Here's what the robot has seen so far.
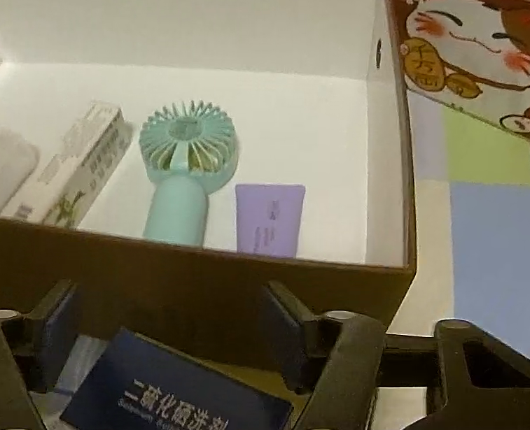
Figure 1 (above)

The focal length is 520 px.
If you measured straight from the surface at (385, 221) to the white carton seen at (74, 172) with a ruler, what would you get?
19 cm
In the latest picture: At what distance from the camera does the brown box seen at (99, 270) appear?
20 cm
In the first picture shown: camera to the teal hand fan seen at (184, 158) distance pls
32 cm
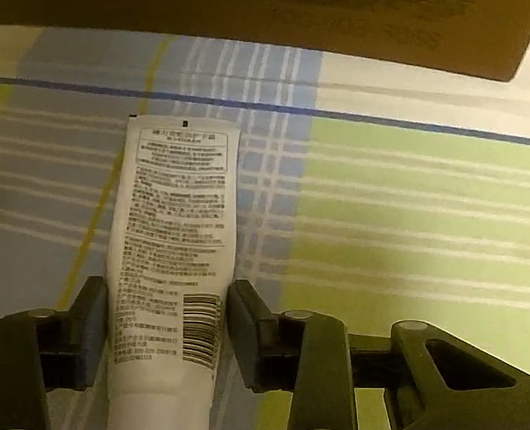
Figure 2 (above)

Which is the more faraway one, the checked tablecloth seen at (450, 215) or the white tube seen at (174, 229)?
the checked tablecloth
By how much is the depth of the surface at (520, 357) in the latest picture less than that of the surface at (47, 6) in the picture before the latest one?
21 cm
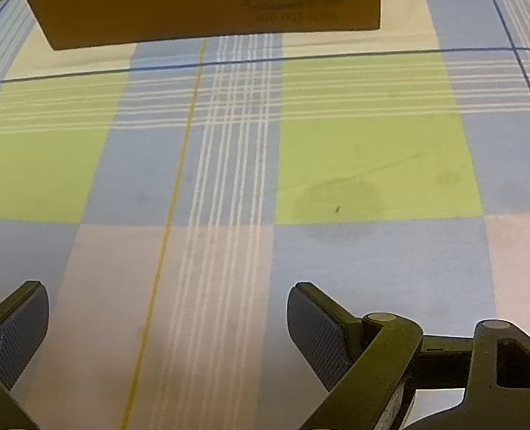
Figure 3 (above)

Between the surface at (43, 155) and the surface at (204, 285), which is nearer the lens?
the surface at (204, 285)
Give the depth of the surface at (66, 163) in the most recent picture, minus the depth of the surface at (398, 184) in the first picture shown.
19 cm
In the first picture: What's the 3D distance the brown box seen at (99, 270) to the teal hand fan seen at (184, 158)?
13 cm
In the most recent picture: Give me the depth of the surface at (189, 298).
34 cm
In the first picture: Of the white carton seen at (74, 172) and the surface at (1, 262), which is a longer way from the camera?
the white carton seen at (74, 172)
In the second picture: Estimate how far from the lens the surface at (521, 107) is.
22 cm
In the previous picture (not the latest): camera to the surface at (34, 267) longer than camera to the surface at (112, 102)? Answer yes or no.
no
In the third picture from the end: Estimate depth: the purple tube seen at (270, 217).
32 cm
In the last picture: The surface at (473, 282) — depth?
32 cm
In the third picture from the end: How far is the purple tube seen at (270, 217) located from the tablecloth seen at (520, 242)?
17 cm
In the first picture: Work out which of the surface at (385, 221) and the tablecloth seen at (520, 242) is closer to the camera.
the surface at (385, 221)
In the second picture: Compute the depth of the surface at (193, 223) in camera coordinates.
16 cm
